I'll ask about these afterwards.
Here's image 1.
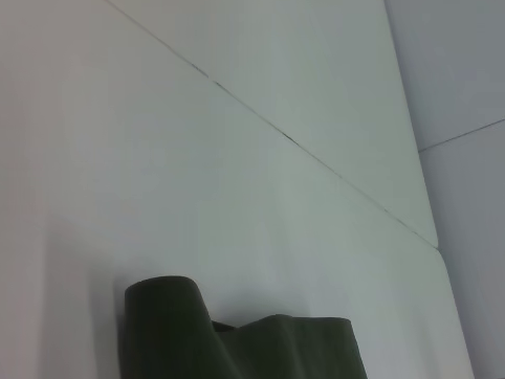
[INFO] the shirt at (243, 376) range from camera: 343 mm
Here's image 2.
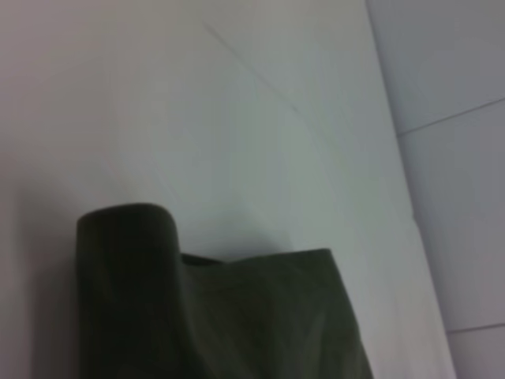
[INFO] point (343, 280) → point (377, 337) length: 84 mm
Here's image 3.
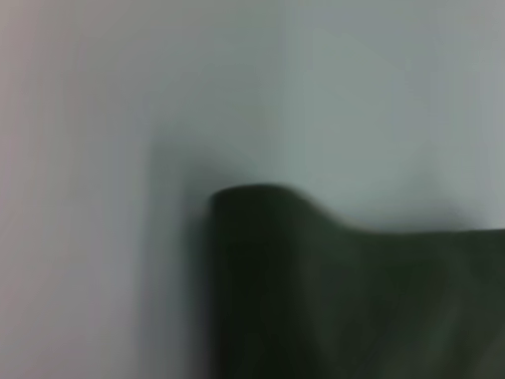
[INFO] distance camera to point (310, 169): 269 mm
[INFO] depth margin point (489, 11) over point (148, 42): 270 mm
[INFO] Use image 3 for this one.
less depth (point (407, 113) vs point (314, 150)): point (314, 150)
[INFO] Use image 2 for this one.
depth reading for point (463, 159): 872 mm
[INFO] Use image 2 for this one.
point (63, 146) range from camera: 223 mm
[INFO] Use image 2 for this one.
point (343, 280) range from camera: 476 mm
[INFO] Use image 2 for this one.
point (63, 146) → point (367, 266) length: 411 mm
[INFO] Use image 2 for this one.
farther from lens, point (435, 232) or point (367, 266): point (435, 232)
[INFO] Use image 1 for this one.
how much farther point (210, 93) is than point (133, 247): 138 mm
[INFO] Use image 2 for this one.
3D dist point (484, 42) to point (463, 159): 229 mm
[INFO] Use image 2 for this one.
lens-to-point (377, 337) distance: 508 mm
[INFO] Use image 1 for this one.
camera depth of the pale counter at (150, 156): 406 mm
